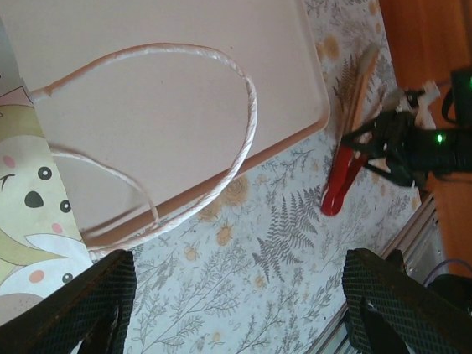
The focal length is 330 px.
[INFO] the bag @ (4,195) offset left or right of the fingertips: 9.0 cm to the left.
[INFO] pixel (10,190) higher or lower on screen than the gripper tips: Higher.
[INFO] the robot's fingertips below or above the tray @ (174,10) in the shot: Below.
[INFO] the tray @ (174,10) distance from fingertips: 29.9 cm.
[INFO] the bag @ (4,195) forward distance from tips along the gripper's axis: 3.1 cm.
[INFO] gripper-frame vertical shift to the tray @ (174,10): 5.4 cm up.
